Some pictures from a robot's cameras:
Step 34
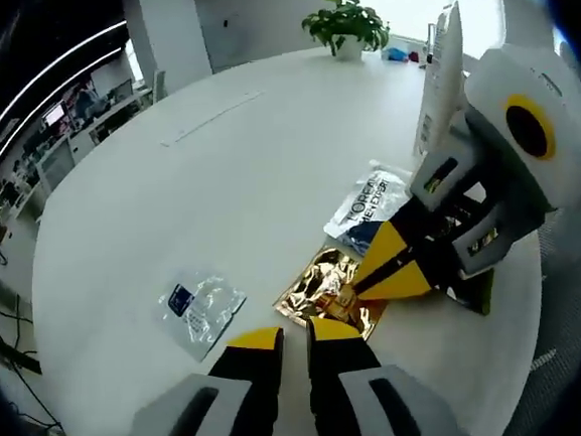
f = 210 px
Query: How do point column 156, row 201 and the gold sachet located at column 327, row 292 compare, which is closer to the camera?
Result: gold sachet located at column 327, row 292
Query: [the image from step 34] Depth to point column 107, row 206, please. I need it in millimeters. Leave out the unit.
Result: 247
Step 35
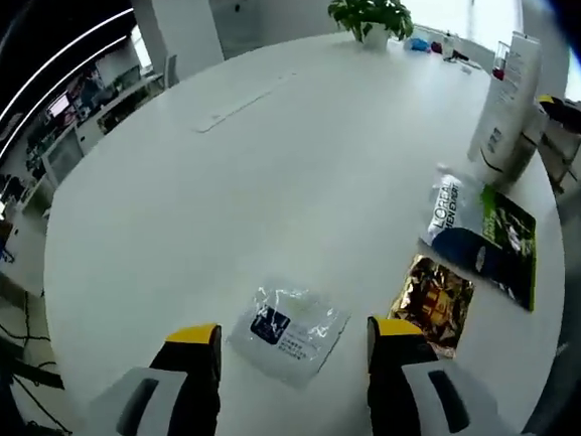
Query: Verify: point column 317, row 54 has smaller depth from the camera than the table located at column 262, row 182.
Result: No
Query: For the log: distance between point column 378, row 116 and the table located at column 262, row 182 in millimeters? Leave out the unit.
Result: 196
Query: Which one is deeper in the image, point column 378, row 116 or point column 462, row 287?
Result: point column 378, row 116
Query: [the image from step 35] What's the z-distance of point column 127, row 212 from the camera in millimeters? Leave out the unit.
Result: 224
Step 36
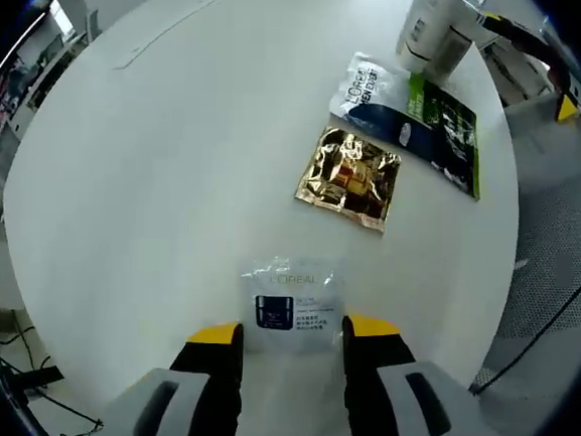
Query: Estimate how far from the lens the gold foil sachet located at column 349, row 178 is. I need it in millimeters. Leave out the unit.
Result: 142
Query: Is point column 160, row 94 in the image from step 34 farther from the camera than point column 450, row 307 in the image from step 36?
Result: Yes
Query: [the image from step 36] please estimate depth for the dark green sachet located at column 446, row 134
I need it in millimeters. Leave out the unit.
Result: 149
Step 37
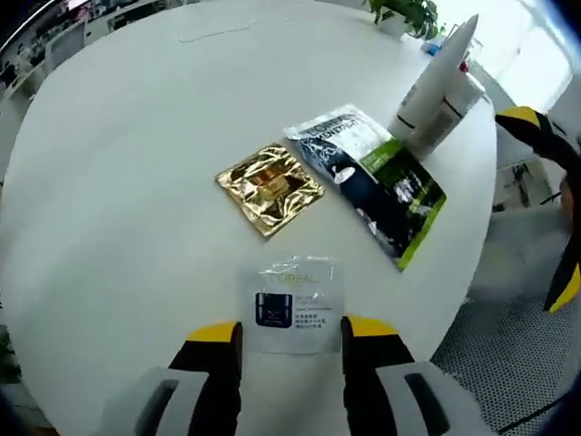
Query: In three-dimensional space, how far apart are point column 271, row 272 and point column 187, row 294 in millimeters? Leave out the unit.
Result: 58
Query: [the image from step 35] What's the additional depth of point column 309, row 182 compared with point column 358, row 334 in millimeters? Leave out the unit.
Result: 82
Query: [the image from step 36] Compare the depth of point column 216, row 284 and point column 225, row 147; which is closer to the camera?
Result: point column 216, row 284
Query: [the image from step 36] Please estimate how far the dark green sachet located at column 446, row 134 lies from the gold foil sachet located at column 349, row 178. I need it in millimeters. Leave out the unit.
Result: 118
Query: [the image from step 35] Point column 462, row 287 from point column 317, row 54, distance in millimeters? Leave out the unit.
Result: 728
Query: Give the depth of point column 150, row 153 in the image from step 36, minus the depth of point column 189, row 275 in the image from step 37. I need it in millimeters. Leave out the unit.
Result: 24
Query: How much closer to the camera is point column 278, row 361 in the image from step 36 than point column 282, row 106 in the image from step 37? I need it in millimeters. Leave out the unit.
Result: 86
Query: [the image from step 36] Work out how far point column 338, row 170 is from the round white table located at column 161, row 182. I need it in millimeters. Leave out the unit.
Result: 134
